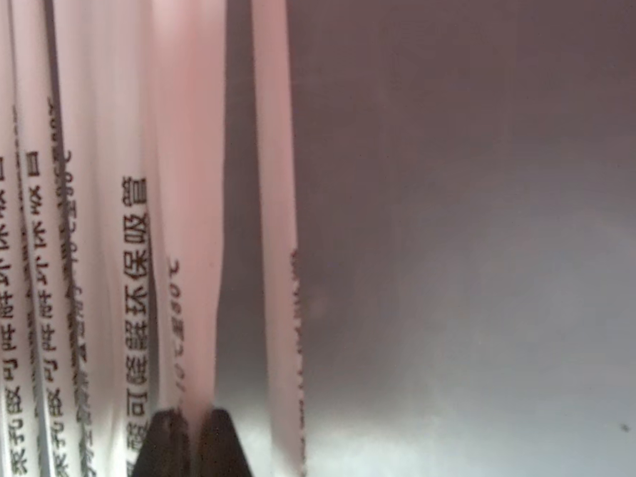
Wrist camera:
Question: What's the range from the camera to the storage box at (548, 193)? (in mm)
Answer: 111mm

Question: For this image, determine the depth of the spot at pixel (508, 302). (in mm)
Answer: 117mm

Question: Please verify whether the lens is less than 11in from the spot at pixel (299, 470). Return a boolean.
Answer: true

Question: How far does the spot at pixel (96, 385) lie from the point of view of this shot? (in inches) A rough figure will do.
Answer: 4in

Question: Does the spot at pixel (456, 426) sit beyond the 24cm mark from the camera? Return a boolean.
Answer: false

